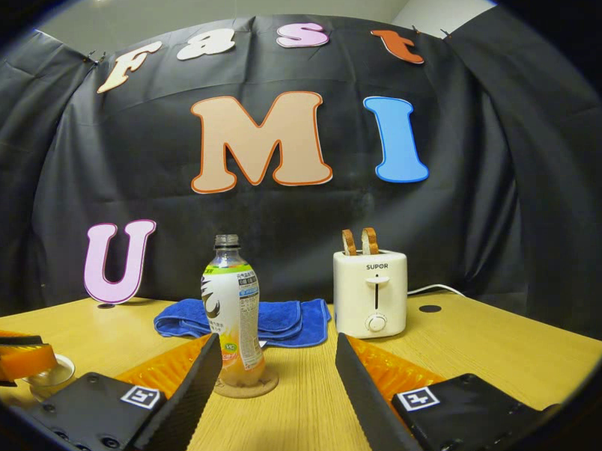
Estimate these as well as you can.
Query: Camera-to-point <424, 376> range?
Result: 82 millimetres
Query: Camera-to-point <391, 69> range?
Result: 653 millimetres
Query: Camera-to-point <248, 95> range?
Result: 595 millimetres
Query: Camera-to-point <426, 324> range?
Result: 415 millimetres
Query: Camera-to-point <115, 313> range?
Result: 455 millimetres
